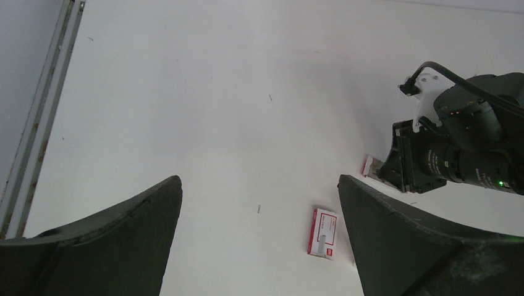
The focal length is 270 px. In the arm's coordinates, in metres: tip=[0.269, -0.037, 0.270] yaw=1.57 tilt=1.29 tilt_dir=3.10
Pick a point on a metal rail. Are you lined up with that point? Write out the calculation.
Metal rail: at (37, 123)
Where the gripper would land if lowered vertically: (236, 232)
Error right in the image ~ -0.320 m
Error up in the image ~ 0.161 m
Image right, in the arm's axes = (cos(yaw), sin(yaw)) = (cos(1.57), sin(1.57)) = (0.001, 1.000)
Image up, in the arm's axes = (-sin(yaw), cos(yaw)) = (-1.000, 0.001)
Move = error right * image right + error up * image up = -0.320 * (0.001, 1.000) + 0.161 * (-1.000, 0.001) = (-0.161, -0.320) m
Goal = tip + move = (0.269, -0.037) + (-0.161, -0.320) = (0.108, -0.357) m
Length of the move = sqrt((-0.161)**2 + (-0.320)**2) = 0.358 m
Lined up (within 0.02 m)? 0.358 >= 0.02, so no
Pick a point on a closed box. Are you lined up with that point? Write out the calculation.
Closed box: at (323, 232)
Where the gripper would land if lowered vertically: (236, 232)
Error right in the image ~ 0.126 m
Error up in the image ~ -0.001 m
Image right, in the arm's axes = (cos(yaw), sin(yaw)) = (cos(1.57), sin(1.57)) = (0.001, 1.000)
Image up, in the arm's axes = (-sin(yaw), cos(yaw)) = (-1.000, 0.001)
Move = error right * image right + error up * image up = 0.126 * (0.001, 1.000) + (-0.001) * (-1.000, 0.001) = (0.001, 0.126) m
Goal = tip + move = (0.269, -0.037) + (0.001, 0.126) = (0.270, 0.089) m
Length of the move = sqrt(0.001**2 + 0.126**2) = 0.126 m
Lined up (within 0.02 m)? 0.126 >= 0.02, so no
